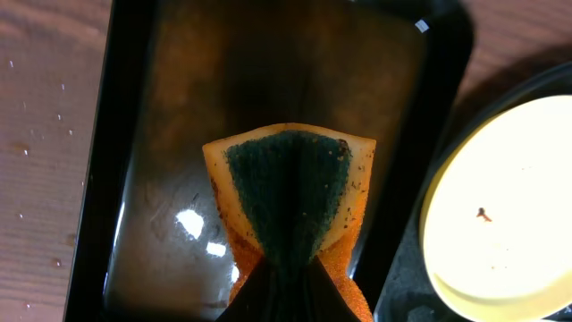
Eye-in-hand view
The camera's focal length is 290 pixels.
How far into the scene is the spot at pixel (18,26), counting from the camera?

16.3cm

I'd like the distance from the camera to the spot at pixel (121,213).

19.0cm

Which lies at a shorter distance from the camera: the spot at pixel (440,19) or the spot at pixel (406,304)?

The spot at pixel (440,19)

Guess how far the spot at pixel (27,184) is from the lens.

18.2cm

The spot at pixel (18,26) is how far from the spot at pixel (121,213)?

12.1cm

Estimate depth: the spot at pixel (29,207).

18.5cm

